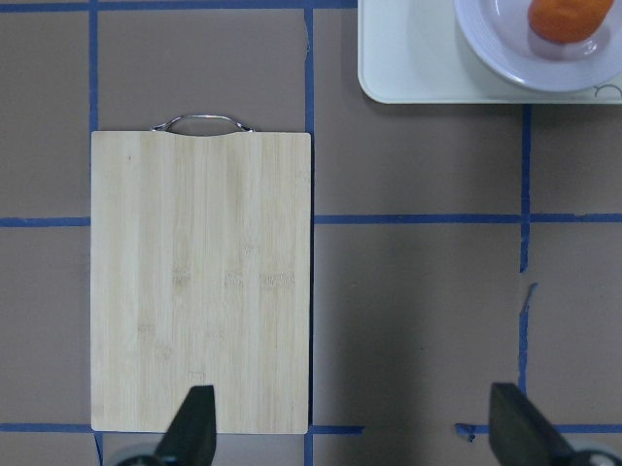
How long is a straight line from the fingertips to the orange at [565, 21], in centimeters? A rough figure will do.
Approximately 45 centimeters.
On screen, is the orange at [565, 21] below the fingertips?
No.
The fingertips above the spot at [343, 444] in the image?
Yes.
